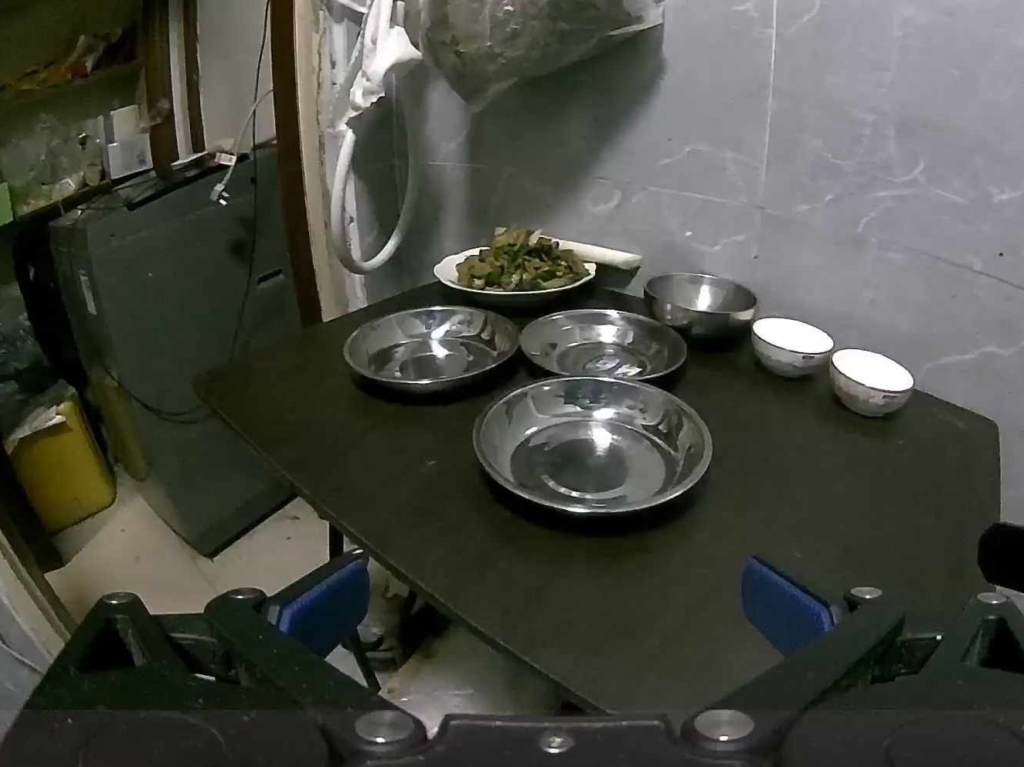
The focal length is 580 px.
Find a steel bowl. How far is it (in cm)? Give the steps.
Location: (572, 443)
Opposite edges: (474, 445), (711, 445)
Span in the image = 711 − 474 = 237 px
True span ≈ 15.1 cm
Depth = focal length × true span / span in the image = 580 × 15.1 / 237 = 37.0 cm
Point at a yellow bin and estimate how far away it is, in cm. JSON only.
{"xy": [66, 475], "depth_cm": 120.8}
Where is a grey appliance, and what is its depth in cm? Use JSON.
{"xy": [172, 283], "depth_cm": 95.6}
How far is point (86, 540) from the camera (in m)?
1.243
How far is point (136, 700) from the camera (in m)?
0.053
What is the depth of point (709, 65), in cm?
53.6
